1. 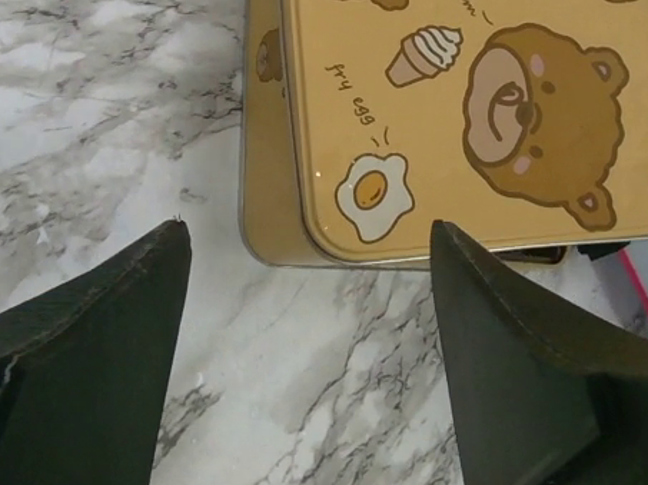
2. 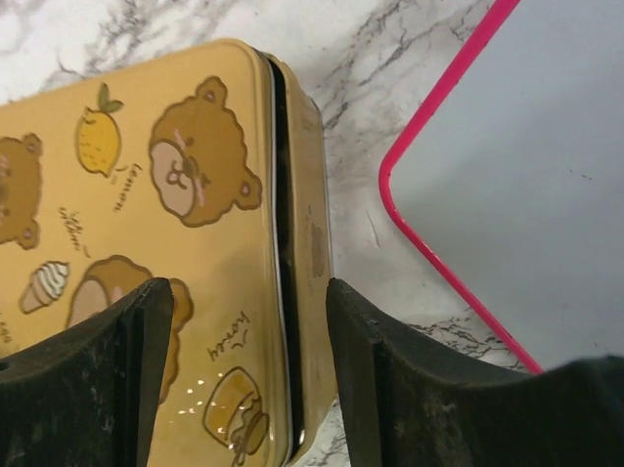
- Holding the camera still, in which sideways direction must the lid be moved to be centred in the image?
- Right.
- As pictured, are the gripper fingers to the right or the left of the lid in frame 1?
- Left.
